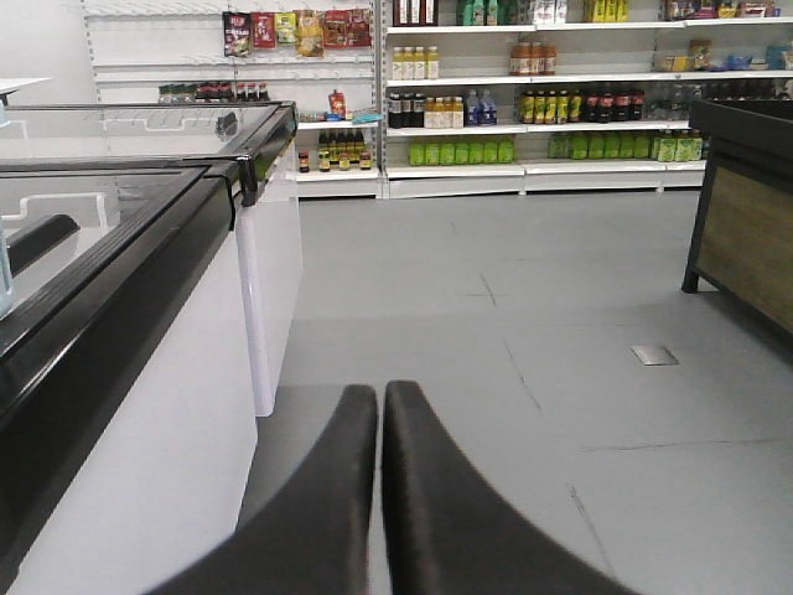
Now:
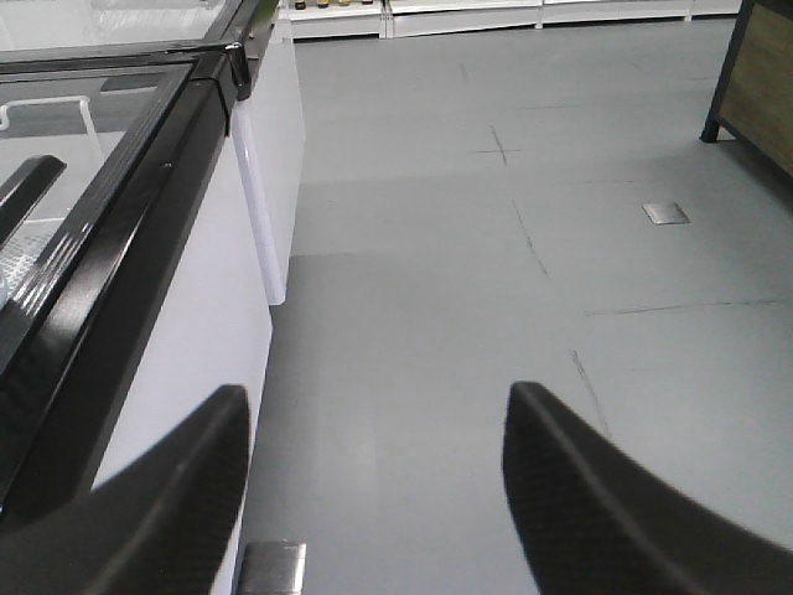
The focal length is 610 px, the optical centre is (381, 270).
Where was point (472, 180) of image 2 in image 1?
[463, 320]
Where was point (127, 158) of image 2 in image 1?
[137, 224]
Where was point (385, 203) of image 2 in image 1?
[378, 339]
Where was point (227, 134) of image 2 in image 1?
[231, 228]
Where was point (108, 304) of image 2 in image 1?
[107, 318]
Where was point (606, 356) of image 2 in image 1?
[605, 492]
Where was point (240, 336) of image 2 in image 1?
[225, 429]
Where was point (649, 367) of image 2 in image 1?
[651, 504]
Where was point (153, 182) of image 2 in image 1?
[160, 238]
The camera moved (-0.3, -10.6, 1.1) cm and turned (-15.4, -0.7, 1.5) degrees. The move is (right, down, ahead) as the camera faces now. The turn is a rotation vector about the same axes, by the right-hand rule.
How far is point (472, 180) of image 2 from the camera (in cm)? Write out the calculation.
Match in image 1: (463, 320)
Lens distortion: small
Without the rotation = (463, 320) rotated by (15.4, 0.7, -1.5) degrees = (471, 152)
Shift in y = 152 - 180 = -28 px
Pixels from centre = 152 - 270 = -118 px
Depth = (focal length · move down - pixels from centre · move ahead) / shift = (610 · (-10.6) - (-118) · 1.1) / (-28) = (-6466 - (-129.8)) / (-28) = -6336.2 / (-28) = 226.3 cm
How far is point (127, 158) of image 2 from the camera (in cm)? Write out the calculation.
Match in image 1: (137, 224)
Lens distortion: small
Without the rotation = (137, 224) rotated by (15.4, 0.7, -1.5) degrees = (129, 59)
Shift in y = 59 - 158 = -99 px
Pixels from centre = 59 - 270 = -211 px
Depth = (focal length · move down - pixels from centre · move ahead) / shift = (610 · (-10.6) - (-211) · 1.1) / (-99) = (-6466 - (-232.1)) / (-99) = -6233.9 / (-99) = 63.0 cm
